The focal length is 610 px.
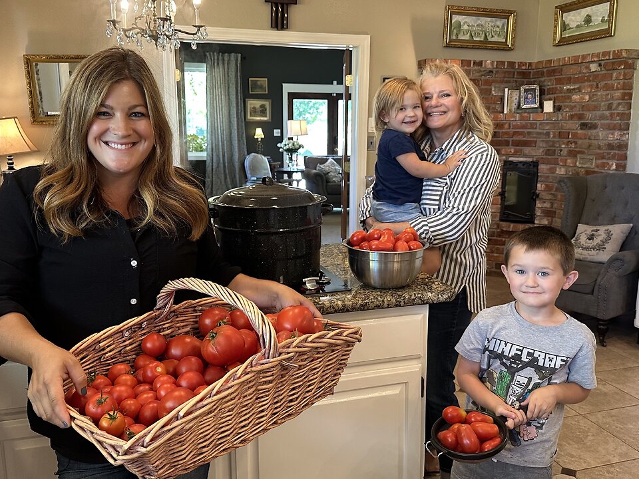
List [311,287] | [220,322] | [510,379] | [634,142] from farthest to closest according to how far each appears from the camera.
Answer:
1. [634,142]
2. [311,287]
3. [510,379]
4. [220,322]

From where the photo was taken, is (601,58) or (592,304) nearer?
(592,304)

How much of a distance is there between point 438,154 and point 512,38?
12.9ft

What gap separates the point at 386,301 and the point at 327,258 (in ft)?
1.96

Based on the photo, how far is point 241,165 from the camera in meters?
10.1

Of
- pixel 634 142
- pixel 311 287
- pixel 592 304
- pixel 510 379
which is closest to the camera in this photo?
pixel 510 379

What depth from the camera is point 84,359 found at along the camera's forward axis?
3.91ft

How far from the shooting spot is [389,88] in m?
2.23

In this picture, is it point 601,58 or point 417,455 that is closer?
point 417,455

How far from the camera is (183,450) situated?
996 mm

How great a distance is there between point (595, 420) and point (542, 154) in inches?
124

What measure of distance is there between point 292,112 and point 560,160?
6.05 meters

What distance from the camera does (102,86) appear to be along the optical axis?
4.13ft

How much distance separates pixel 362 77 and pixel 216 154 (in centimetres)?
515

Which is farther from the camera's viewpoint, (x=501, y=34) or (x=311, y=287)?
(x=501, y=34)

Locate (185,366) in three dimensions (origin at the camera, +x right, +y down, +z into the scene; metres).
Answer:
(-0.26, 0.25, 1.20)

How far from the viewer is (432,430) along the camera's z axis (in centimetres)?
149

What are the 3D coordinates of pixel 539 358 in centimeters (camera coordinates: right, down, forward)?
(56, 31, 157)

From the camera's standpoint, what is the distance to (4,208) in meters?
1.26

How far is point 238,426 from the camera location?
3.56 feet

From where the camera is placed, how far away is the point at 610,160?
5.05 metres

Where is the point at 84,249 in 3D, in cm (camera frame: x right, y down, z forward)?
(-50, 2, 130)

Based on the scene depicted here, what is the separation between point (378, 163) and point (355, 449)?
106cm
